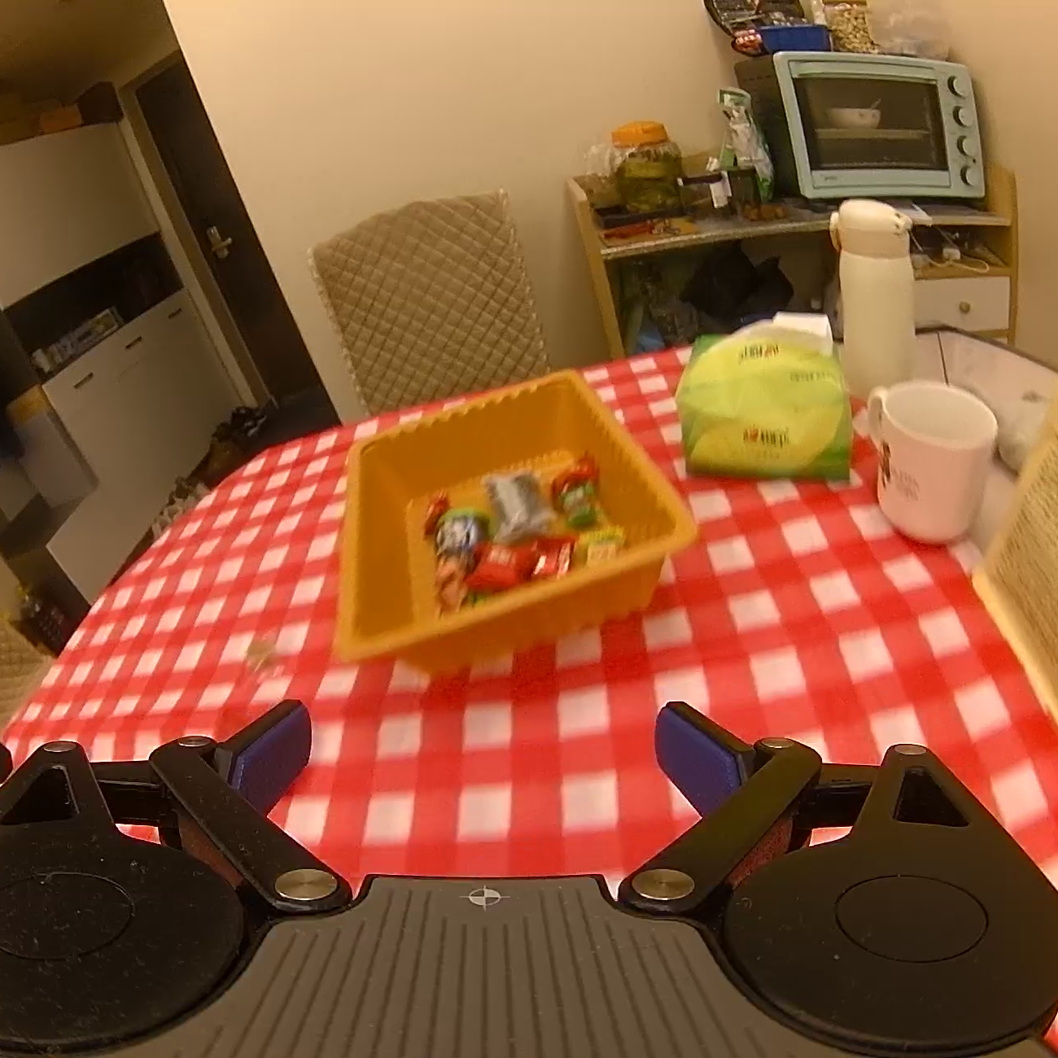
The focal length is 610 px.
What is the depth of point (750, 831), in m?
0.07
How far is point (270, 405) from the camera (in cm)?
325.9
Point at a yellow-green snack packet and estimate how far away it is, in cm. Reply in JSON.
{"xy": [762, 402], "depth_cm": 39.4}
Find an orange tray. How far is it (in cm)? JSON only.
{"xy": [541, 424], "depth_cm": 53.8}
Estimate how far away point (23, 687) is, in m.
1.16
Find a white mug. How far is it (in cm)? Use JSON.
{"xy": [921, 479], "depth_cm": 30.3}
